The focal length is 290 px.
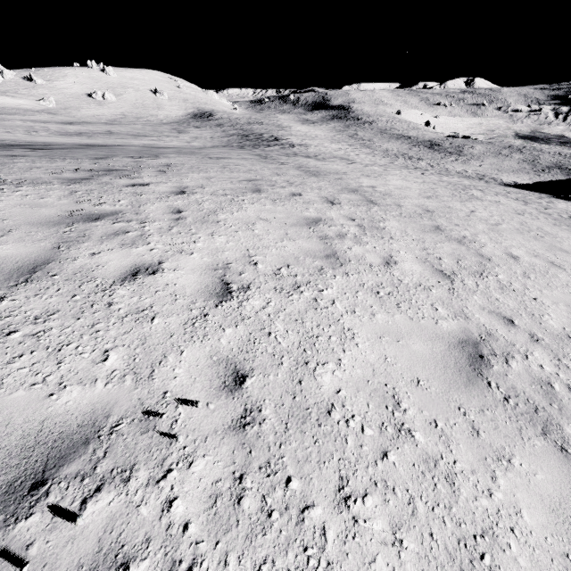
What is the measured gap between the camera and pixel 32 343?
8.04 ft

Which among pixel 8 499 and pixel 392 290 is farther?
pixel 392 290

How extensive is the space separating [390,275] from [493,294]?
6.19ft

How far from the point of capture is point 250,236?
5121 millimetres

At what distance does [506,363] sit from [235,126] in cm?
8558

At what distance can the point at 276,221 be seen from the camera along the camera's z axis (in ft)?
19.7

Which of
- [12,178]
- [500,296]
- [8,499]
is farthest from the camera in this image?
[12,178]

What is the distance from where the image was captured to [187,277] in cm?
370

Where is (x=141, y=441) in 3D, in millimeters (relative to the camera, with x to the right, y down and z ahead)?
(-989, 1068, 1959)

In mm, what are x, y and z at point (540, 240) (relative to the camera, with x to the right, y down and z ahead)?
(8288, -1466, 9289)

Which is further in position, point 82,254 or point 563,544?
point 82,254

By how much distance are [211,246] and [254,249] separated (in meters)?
0.69

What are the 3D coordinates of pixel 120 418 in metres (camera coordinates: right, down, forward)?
(-1.19, 0.96, 2.06)

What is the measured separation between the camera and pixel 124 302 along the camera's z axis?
3098 mm

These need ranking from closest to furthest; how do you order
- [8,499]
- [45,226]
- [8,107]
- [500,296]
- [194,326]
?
[8,499]
[194,326]
[45,226]
[500,296]
[8,107]

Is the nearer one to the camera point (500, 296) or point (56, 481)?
point (56, 481)

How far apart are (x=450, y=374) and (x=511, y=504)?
1.21m

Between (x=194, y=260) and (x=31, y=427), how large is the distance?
259 centimetres

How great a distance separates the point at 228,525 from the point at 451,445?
1835 millimetres

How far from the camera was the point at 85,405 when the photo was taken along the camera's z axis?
209cm

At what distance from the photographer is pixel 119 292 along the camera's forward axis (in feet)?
10.6

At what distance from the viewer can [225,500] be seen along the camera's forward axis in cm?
176

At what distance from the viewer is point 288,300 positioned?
12.1 feet
